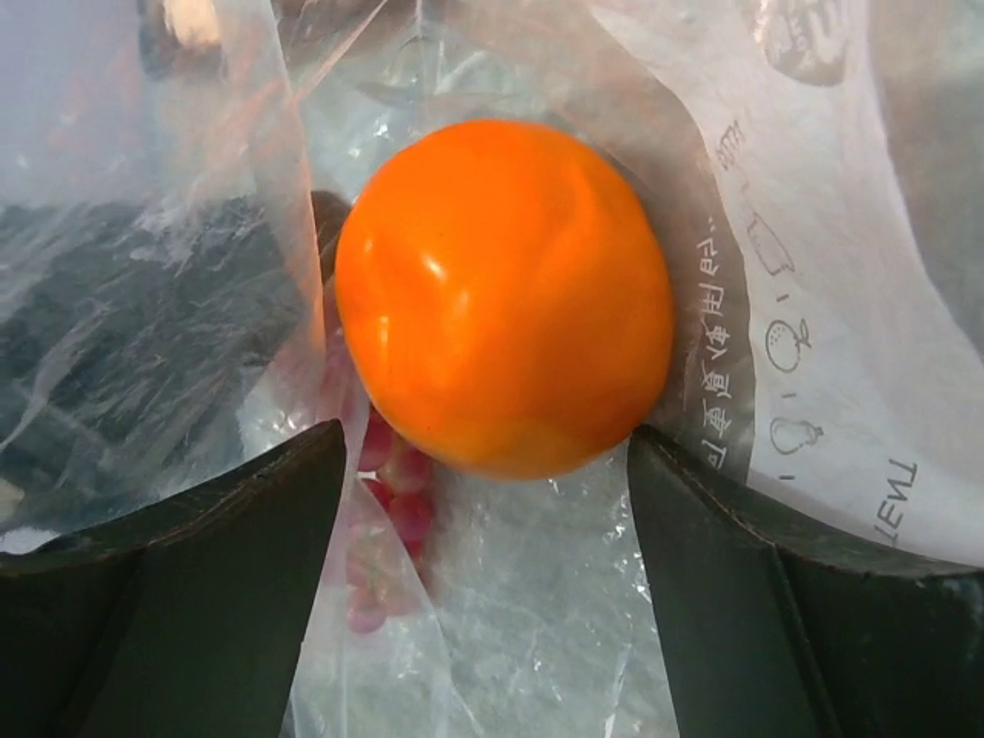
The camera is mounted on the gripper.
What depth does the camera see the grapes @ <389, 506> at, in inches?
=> 8.7 in
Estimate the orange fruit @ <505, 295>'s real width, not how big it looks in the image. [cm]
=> 7.2 cm
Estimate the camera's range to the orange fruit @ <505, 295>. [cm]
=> 11.4 cm
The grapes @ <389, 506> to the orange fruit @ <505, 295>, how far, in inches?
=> 5.2 in
